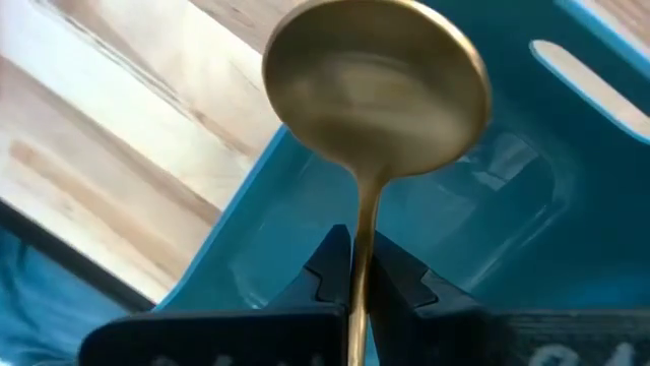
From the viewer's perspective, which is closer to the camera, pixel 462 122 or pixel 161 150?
pixel 462 122

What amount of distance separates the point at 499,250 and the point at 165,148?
0.632 ft

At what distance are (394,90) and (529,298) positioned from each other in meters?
0.159

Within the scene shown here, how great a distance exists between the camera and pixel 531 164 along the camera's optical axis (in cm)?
15.7

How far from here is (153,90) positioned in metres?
0.175

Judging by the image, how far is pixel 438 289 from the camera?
0.214 feet

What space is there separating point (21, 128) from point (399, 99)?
9.21 inches

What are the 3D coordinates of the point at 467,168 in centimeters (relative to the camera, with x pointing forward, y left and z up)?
(16.3, -6.7, 0.7)

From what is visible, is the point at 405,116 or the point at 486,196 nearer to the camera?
the point at 405,116

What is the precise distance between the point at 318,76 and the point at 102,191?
185 millimetres

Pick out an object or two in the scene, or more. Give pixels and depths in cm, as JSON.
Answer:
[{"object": "blue bin", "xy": [569, 153], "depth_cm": 15.2}, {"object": "gold spoon", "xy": [376, 93], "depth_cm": 8.6}]

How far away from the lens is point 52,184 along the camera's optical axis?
20.8cm

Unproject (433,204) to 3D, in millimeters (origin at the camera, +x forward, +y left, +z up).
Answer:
(172, -53, -11)

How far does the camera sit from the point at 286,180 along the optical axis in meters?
0.181

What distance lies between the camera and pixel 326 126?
0.302ft

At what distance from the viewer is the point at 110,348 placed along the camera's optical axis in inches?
1.35

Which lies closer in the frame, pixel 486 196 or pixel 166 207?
pixel 486 196

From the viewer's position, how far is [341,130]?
92mm
